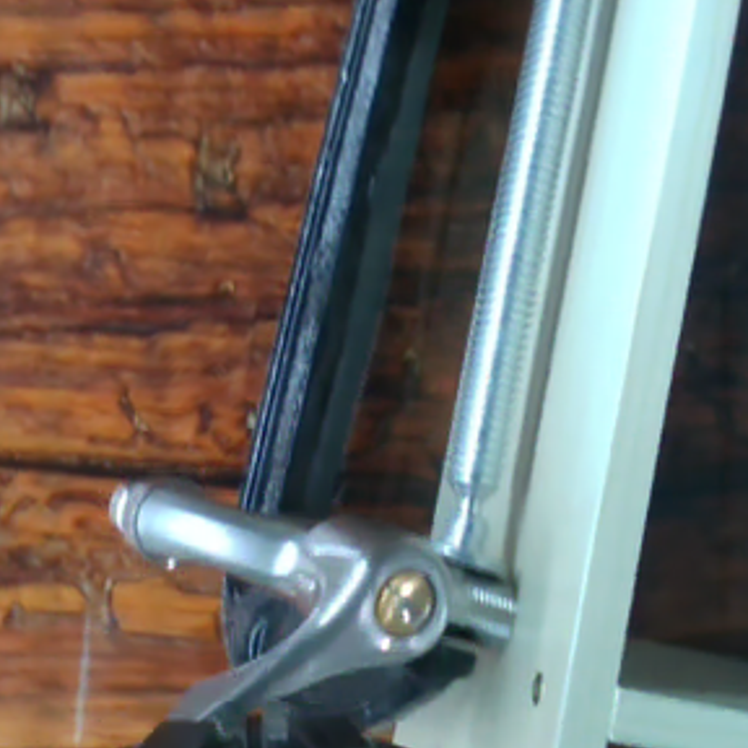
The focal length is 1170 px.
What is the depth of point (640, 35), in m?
0.307
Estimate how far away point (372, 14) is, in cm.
41.2
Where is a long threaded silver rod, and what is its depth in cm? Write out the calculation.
Location: (536, 209)
Edge pixels: (487, 250), (564, 265)
Size in pixels = √((564 − 487)² + (265 − 250)²) = 78 px
Physical size ≈ 2.2 cm
Distance = focal length × physical size / size in pixels = 1170 × 2.2 / 78 = 33.0 cm
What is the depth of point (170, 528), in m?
0.290
